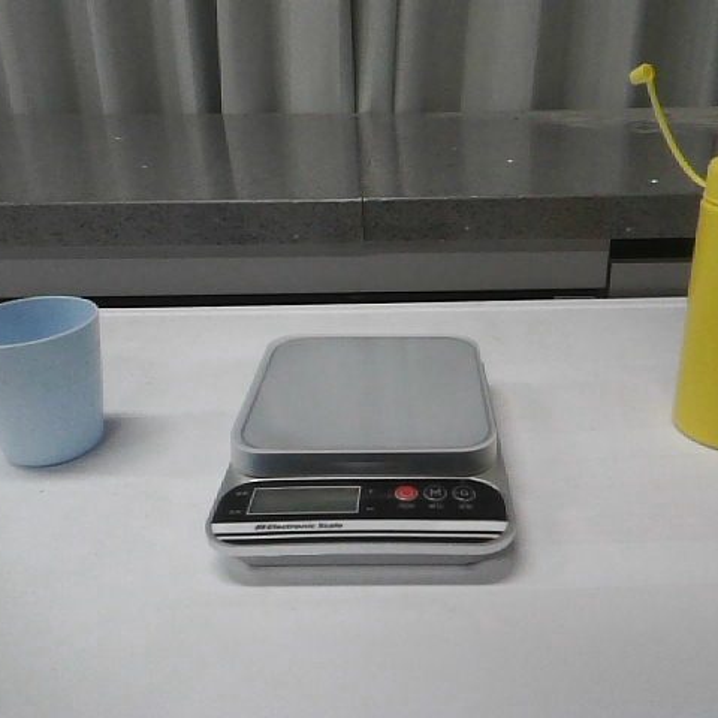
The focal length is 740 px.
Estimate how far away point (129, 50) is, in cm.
118.6
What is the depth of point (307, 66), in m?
1.184
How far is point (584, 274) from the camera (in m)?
0.667
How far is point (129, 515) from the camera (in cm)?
38.8
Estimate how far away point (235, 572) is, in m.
0.347
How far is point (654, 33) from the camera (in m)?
1.189
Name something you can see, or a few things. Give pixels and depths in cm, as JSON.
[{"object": "grey stone counter ledge", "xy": [488, 175], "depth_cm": 129.1}, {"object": "silver digital kitchen scale", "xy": [362, 462], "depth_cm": 38.6}]
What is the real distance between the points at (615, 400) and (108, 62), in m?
1.077
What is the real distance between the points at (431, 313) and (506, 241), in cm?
9.2
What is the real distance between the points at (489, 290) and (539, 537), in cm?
34.1
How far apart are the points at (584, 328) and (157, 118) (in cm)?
96.3
